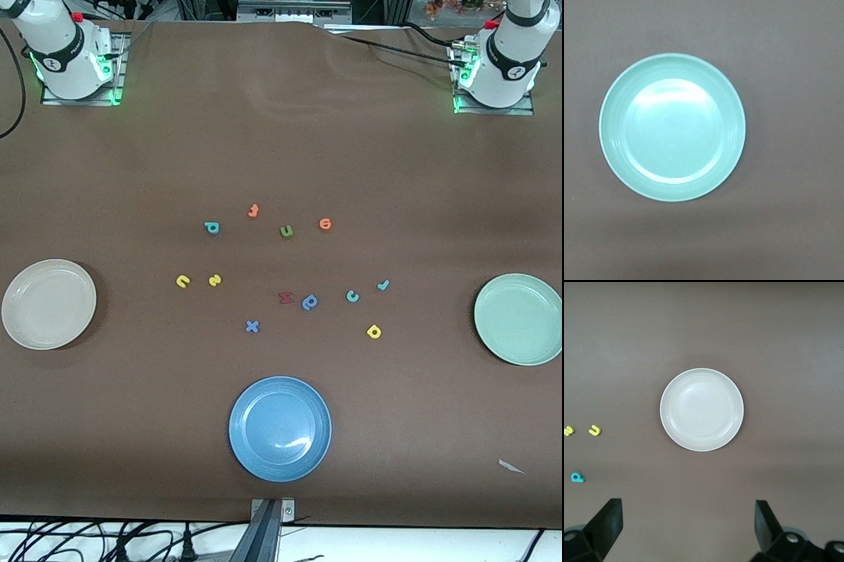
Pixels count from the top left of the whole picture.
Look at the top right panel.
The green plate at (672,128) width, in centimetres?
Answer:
19.8 cm
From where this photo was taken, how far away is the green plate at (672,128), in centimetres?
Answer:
54.7 cm
